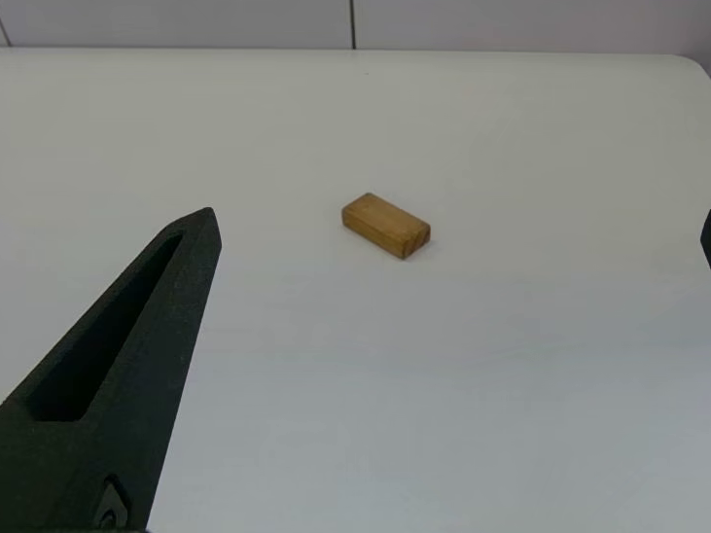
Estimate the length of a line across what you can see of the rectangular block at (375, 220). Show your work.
Physical span: about 6.2 cm
Endpoints: (347, 204), (423, 247)
Span in pixels = sqrt((423 - 347)^2 + (247 - 204)^2) = 87 px
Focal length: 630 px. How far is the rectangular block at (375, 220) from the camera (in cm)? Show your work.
Distance from the camera = focal length * physical span / span in pixels = 630 * 6.2 / 87 = 44.9 cm
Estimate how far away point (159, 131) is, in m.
0.555
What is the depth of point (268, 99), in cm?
60.0
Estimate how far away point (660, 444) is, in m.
0.306
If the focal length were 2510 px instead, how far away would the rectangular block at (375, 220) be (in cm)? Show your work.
Distance from the camera = focal length * physical span / span in pixels = 2510 * 6.2 / 87 = 178.9 cm
